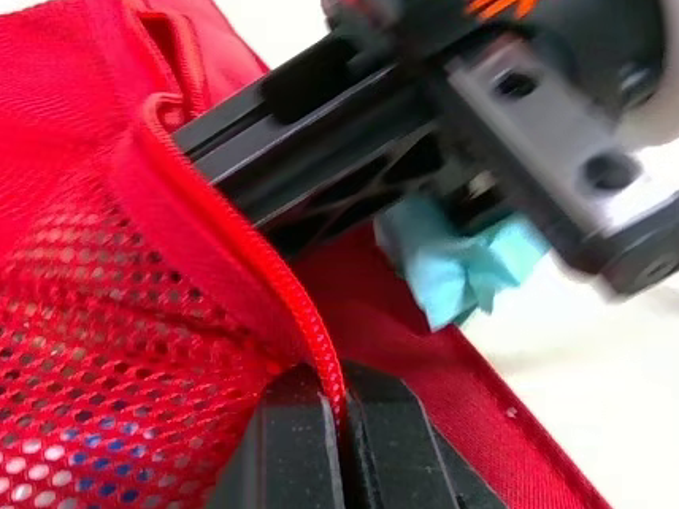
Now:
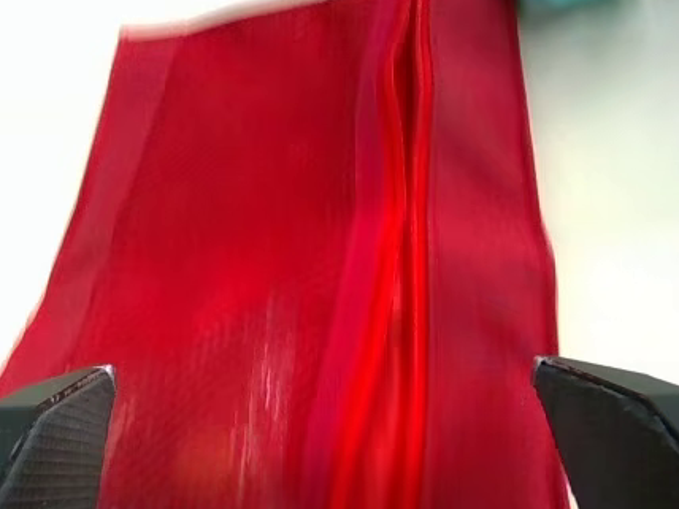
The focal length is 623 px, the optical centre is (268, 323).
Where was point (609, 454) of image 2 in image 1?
on the gripper
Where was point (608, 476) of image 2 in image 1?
on the gripper
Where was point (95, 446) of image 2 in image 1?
on the gripper
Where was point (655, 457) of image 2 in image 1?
on the gripper
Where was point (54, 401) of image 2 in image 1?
on the gripper
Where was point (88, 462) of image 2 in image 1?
on the gripper
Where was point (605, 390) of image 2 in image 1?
on the gripper
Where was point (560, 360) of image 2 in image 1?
on the gripper
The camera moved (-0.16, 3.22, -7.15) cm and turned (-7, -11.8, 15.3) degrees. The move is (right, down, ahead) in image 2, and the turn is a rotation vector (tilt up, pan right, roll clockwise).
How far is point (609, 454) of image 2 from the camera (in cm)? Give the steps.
Match in image 1: it moves with the camera, so can't triangulate
Estimated depth ≈ 8.0 cm
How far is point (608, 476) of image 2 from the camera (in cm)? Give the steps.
Match in image 1: it moves with the camera, so can't triangulate
Estimated depth ≈ 8.1 cm
